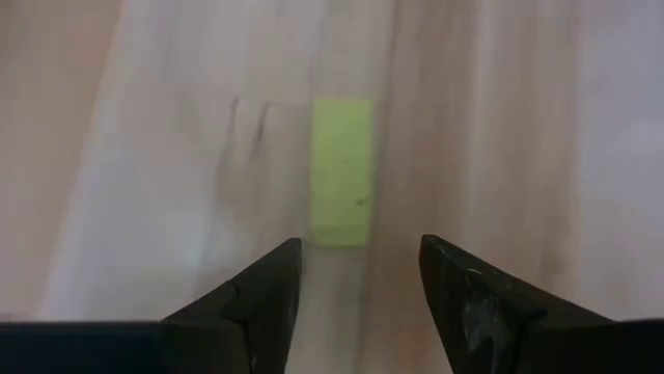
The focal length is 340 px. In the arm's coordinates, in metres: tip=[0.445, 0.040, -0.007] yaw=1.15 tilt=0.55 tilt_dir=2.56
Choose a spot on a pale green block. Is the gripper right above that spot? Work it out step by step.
Pale green block: pixel (340, 170)
Going straight down, the gripper lands at: (361, 249)
Gap right in the picture ≈ -0.007 m
Gap up in the picture ≈ 0.028 m
Picture right, in the arm's axes = (cos(yaw), sin(yaw)) = (cos(1.15), sin(1.15)) = (0.408, 0.913)
Picture up, in the arm's axes = (-sin(yaw), cos(yaw)) = (-0.913, 0.408)
Move = gap right × picture right + gap up × picture up = -0.007 × (0.408, 0.913) + 0.028 × (-0.913, 0.408) = (-0.028, 0.005) m
Target = tip + move = (0.445, 0.040) + (-0.028, 0.005) = (0.417, 0.045) m
Length of the move = √((-0.028)² + 0.005²) = 0.028 m
Lined up (within 0.02 m)? 0.028 ≥ 0.02, so no
